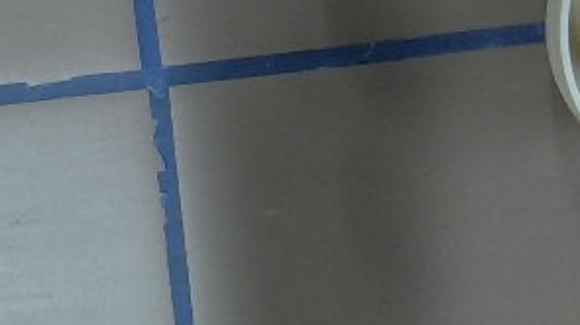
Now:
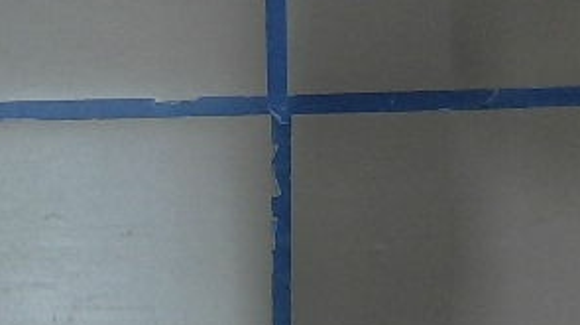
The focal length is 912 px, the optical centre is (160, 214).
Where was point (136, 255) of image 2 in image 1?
[28, 243]
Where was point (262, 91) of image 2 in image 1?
[136, 65]
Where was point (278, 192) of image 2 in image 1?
[163, 166]
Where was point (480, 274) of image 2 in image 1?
[375, 232]
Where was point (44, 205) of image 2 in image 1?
out of view
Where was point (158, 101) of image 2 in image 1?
[31, 85]
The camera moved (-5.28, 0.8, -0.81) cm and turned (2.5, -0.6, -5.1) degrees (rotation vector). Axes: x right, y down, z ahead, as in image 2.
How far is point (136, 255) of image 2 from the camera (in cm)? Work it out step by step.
Match in image 1: (28, 243)
Lens distortion: small
Corrected for the turn = (28, 243) rotated by (-2.5, 0.6, 5.1) degrees = (34, 271)
Parallax in x = 34 − 136 = -102 px
Pixels from centre = 34 − 160 = -126 px
Depth = (focal length × move right − pixels from centre × move ahead) ÷ parallax = (912 × (-5.28) − (-126) × (-0.81)) ÷ (-102) = (-4815.36 − 102.06) ÷ (-102) = -4917.42 ÷ (-102) = 48.2 cm
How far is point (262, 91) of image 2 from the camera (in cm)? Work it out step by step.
Match in image 1: (136, 65)
Lens distortion: small
Corrected for the turn = (136, 65) rotated by (-2.5, 0.6, 5.1) degrees = (157, 104)
Parallax in x = 157 − 262 = -105 px
Pixels from centre = 157 − 160 = -3 px
Depth = (focal length × move right − pixels from centre × move ahead) ÷ parallax = (912 × (-5.28) − (-3) × (-0.81)) ÷ (-105) = (-4815.36 − 2.43) ÷ (-105) = -4817.79 ÷ (-105) = 45.9 cm
